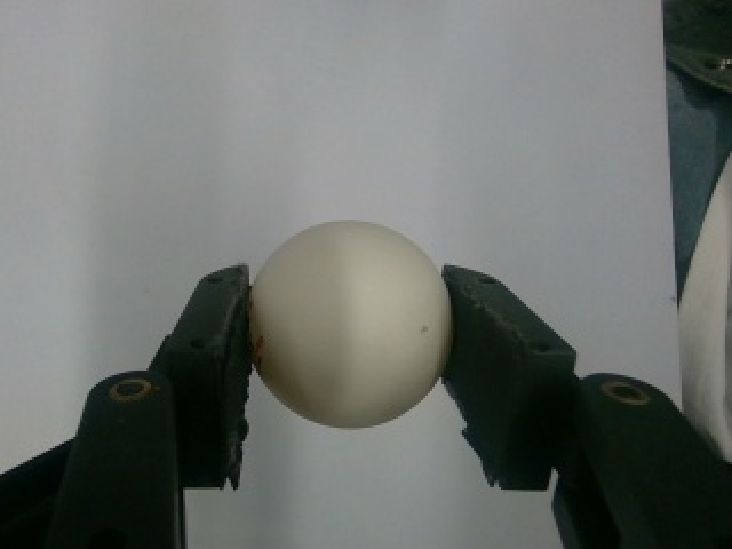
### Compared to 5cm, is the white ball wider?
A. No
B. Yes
A. No

